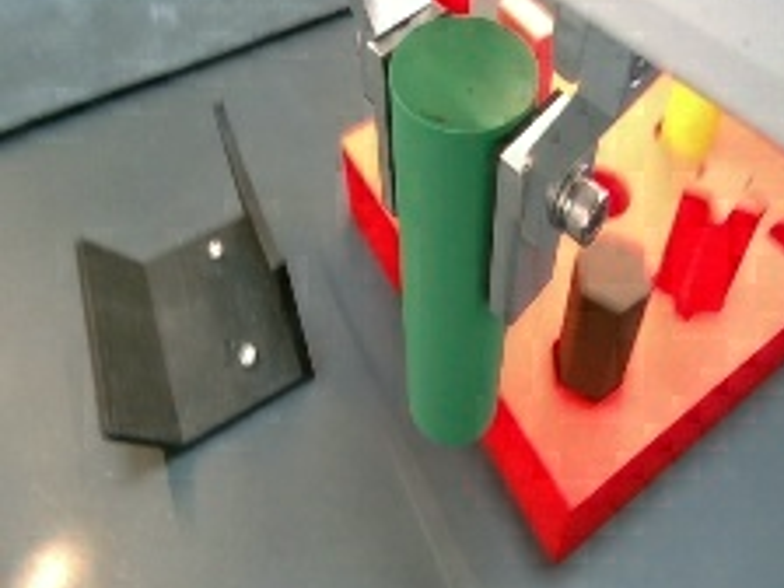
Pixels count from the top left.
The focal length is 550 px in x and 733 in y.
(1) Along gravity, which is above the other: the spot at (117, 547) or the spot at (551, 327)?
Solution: spot at (551, 327)
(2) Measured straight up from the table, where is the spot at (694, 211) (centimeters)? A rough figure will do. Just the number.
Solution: 9
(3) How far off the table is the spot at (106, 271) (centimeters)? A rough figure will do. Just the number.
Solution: 3
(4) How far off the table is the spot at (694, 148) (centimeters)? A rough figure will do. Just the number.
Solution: 6
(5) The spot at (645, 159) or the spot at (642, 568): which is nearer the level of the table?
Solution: spot at (642, 568)
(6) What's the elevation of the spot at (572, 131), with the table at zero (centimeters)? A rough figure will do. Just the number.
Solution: 20
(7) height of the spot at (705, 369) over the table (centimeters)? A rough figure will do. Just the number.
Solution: 5
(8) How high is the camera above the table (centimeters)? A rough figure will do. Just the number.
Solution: 26
